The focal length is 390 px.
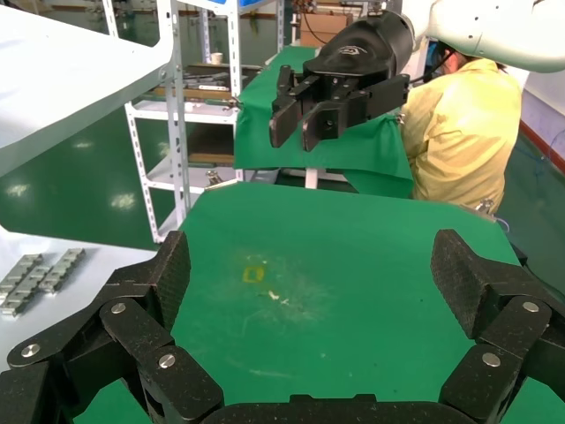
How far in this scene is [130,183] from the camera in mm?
2261

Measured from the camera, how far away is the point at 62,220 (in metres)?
1.95

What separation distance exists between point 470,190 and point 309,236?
90.6 centimetres

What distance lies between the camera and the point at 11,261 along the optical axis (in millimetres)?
705

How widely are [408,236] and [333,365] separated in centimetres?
31.0

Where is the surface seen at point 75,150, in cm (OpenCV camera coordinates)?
(-138.9, -41.2, 256.8)

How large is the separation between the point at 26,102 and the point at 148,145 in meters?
2.37

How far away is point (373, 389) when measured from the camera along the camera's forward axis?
1.410 feet

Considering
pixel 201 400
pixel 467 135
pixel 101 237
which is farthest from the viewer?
pixel 101 237

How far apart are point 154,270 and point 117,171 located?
2460 mm

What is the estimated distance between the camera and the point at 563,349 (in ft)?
0.32

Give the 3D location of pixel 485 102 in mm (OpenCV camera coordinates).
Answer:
(654, -354, 1232)

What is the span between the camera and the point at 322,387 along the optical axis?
0.43 m

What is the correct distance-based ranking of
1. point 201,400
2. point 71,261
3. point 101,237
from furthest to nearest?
point 101,237 → point 71,261 → point 201,400

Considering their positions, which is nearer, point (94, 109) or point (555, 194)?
point (94, 109)

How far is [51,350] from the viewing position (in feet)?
0.30

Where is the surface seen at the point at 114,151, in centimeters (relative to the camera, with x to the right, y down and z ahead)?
(-113.5, -40.8, 258.8)

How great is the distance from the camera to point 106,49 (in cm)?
53.2

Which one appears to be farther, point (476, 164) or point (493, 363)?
point (476, 164)

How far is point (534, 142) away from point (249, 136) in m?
2.65

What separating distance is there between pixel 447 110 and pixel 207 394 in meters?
1.35

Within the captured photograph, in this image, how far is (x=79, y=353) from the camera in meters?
0.10

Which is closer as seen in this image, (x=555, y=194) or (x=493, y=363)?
(x=493, y=363)
